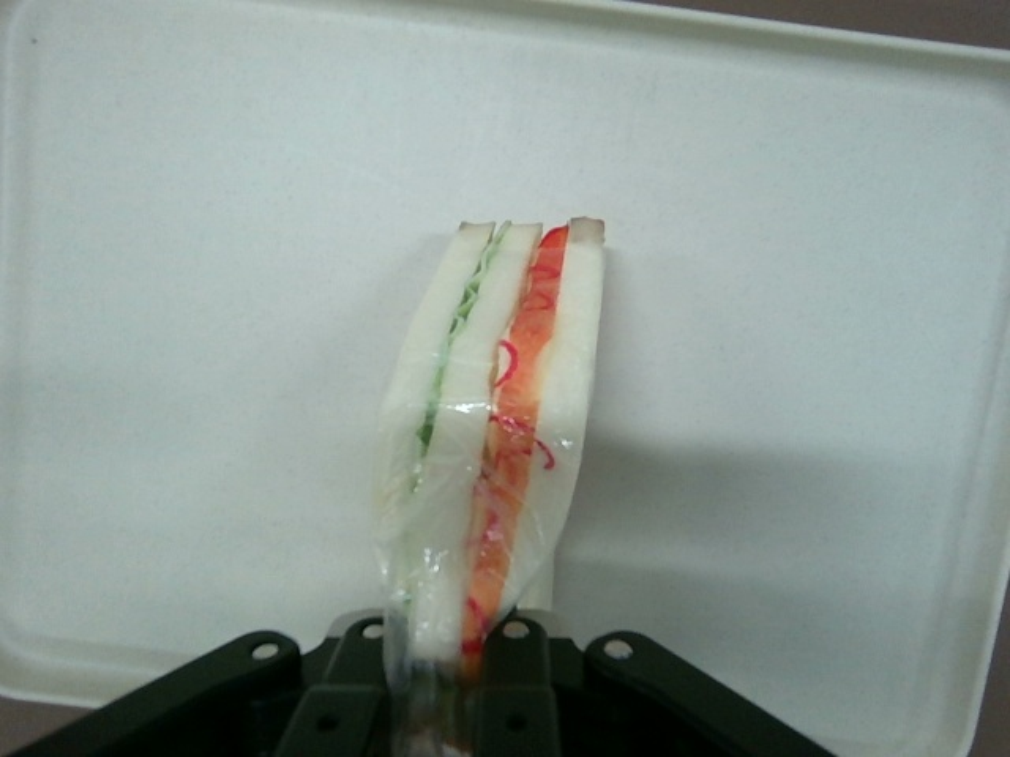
- Is there more horizontal room between the tray near (x=240, y=185) and the left edge of the photo than between it and the right edge?
- No.
- Suppose the tray near (x=240, y=185) gets bumped leftward in the photo. Does that move it toward the centre?
- No.
